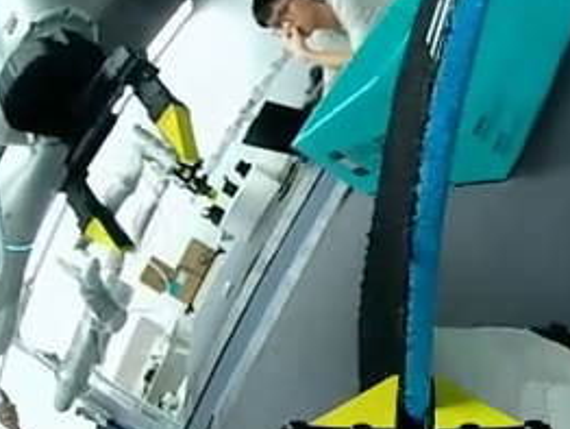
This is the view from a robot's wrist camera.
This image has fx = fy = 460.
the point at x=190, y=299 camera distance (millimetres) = 4517
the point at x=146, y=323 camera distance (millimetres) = 4525
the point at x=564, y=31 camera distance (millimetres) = 358
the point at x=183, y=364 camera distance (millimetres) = 4268
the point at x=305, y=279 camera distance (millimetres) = 775
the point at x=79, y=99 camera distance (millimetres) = 338
